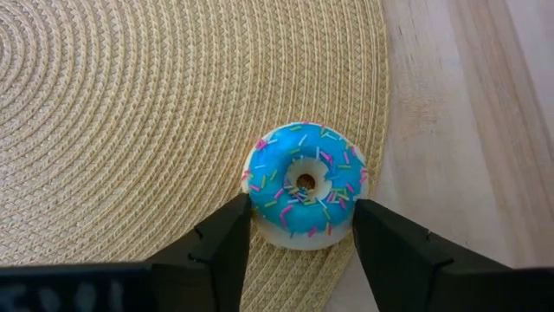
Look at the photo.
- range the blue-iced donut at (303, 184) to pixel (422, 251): 0.055 metres.
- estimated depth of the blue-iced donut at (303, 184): 0.112 metres.
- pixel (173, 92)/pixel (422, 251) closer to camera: Pixel (422, 251).
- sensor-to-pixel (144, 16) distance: 0.127 metres.
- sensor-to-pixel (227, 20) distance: 0.128 metres.
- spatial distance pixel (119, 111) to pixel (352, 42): 0.109 metres.
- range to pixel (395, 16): 0.135 metres.
